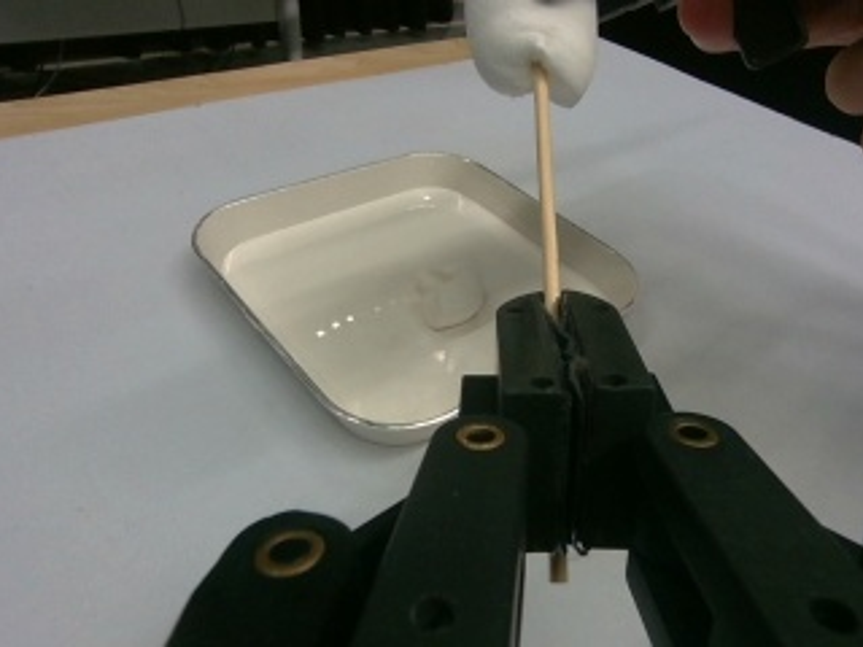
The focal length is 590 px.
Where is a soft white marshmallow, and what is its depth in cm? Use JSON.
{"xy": [527, 33], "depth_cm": 14.1}
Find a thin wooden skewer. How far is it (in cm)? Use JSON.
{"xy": [554, 300], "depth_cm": 11.3}
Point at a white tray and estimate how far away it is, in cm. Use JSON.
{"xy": [370, 260], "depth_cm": 27.1}
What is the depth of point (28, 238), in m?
0.25
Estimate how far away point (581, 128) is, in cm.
41.4
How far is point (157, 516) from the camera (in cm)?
17.1
